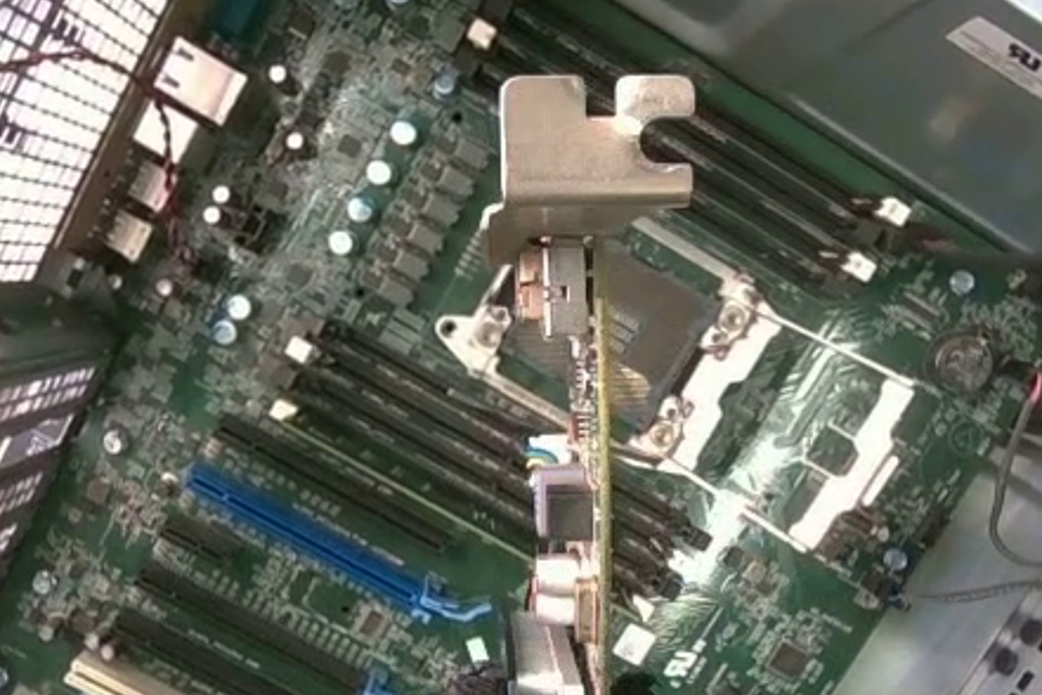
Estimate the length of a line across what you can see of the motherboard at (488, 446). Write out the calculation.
True size ~ 30.4 cm
Opposite edges: (95, 231), (858, 649)
Apparent size = sqrt((858 - 95)**2 + (649 - 231)**2) = 870 px
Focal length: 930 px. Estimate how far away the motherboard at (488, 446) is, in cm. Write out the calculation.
Distance = focal length * true size / apparent size = 930 * 30.4 / 870 = 32.5 cm
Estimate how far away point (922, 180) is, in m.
0.307
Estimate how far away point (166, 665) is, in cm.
33.7
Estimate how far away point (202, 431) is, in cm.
32.5
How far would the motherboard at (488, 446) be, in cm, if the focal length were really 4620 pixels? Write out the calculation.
Distance = focal length * true size / apparent size = 4620 * 30.4 / 870 = 161.4 cm
